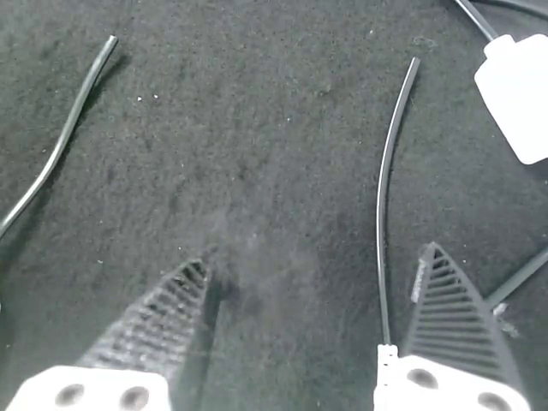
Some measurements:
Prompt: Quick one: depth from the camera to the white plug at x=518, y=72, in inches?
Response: 6.7 inches

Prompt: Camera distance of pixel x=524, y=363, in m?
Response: 0.153 metres

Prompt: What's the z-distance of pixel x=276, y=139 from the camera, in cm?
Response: 18.4 centimetres

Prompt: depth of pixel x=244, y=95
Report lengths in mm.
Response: 190 millimetres

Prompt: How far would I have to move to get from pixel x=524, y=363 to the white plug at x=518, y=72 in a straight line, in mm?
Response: 122 millimetres

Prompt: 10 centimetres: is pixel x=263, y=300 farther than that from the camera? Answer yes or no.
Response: yes

